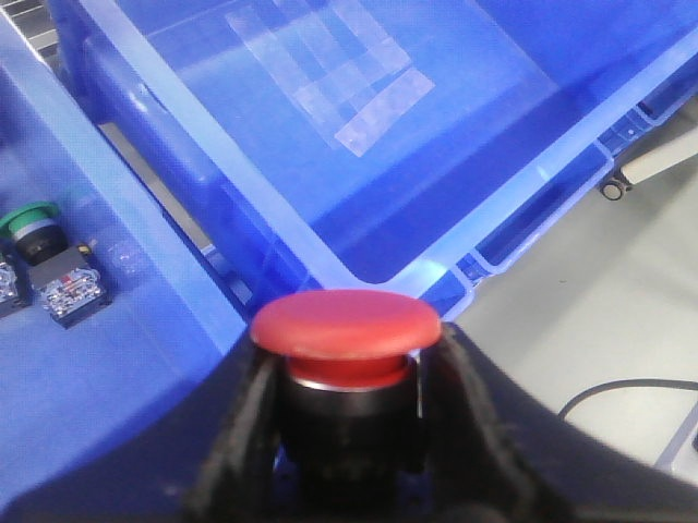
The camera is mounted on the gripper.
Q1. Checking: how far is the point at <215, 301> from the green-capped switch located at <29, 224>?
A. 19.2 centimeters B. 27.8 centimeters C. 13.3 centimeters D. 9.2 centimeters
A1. A. 19.2 centimeters

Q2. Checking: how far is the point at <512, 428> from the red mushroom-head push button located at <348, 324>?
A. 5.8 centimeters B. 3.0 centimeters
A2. B. 3.0 centimeters

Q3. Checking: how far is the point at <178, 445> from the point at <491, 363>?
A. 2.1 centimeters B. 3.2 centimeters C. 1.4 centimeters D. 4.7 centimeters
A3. D. 4.7 centimeters

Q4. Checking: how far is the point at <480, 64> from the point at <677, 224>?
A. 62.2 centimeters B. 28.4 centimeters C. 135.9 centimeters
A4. C. 135.9 centimeters

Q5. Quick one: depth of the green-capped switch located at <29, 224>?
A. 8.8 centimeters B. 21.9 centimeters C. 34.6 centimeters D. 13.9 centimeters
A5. C. 34.6 centimeters

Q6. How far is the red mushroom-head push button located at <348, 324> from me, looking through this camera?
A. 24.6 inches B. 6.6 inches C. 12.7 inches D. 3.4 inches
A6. D. 3.4 inches

